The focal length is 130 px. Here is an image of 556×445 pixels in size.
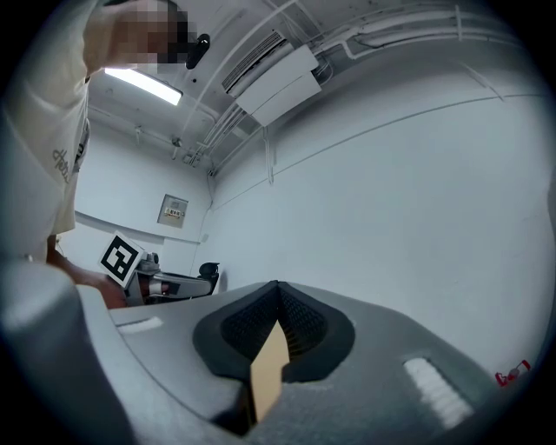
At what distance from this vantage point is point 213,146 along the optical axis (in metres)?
1.93

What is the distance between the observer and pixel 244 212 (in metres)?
1.54

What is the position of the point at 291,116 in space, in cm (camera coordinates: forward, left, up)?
(147.1, -16.7, 137.1)

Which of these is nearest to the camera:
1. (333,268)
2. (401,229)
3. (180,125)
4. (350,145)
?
(401,229)

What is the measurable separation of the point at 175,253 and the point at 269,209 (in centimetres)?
184.3

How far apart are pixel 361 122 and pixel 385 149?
13.93 inches

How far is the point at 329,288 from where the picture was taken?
72.3 cm

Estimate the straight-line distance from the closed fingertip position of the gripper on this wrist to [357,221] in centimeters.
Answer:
78.1

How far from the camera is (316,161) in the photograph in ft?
3.40

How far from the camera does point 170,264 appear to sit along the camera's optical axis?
173.5 centimetres

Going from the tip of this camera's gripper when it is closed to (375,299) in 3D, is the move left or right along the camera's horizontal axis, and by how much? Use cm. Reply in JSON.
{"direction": "right", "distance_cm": 51.4}

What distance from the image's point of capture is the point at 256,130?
1.65 m

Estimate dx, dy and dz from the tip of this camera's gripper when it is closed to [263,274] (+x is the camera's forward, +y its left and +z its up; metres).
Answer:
(1.002, 0.126, -0.424)

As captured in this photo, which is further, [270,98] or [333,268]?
[270,98]

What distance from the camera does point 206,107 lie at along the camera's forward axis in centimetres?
134.6

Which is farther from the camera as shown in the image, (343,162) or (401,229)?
(343,162)

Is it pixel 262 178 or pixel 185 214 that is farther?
pixel 185 214

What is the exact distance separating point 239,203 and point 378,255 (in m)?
1.55

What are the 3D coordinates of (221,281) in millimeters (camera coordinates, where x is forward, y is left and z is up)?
(1539, 733, -790)

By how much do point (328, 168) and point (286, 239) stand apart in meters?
0.65

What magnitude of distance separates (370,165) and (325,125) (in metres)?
0.65

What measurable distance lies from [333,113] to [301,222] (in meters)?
1.12

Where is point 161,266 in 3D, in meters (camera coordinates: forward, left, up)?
(1.623, 1.870, -0.738)

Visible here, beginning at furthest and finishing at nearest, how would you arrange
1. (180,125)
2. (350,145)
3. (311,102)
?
1. (180,125)
2. (311,102)
3. (350,145)

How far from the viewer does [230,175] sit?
2135 millimetres

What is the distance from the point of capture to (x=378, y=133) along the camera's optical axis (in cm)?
71.9

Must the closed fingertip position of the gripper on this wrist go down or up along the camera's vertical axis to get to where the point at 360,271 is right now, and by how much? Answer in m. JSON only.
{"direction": "down", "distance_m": 0.233}
